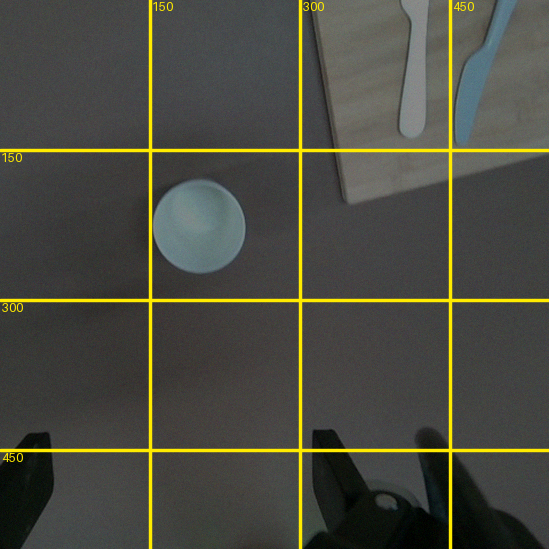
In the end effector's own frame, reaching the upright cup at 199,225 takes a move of 0.2 cm to the right, 7.7 cm up and 29.0 cm forward.
